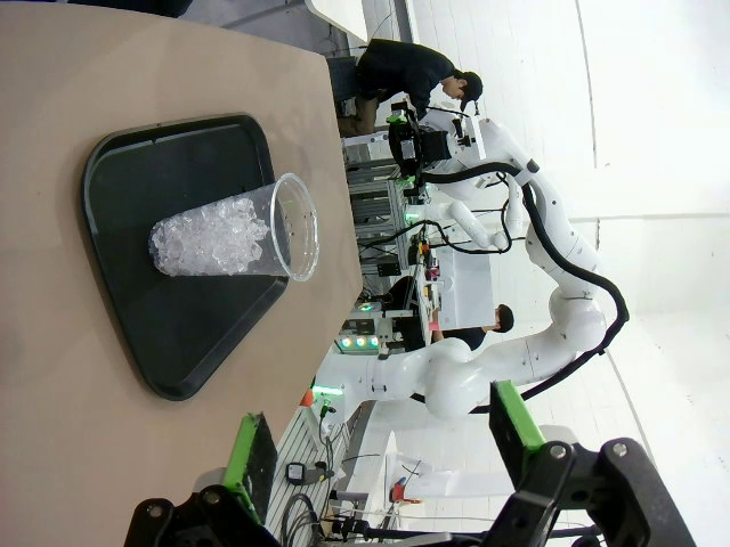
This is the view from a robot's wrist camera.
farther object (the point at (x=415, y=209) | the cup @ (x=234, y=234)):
point at (x=415, y=209)
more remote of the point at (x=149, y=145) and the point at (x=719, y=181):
point at (x=719, y=181)
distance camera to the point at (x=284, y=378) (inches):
25
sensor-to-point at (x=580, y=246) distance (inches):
29
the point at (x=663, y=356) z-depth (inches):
137
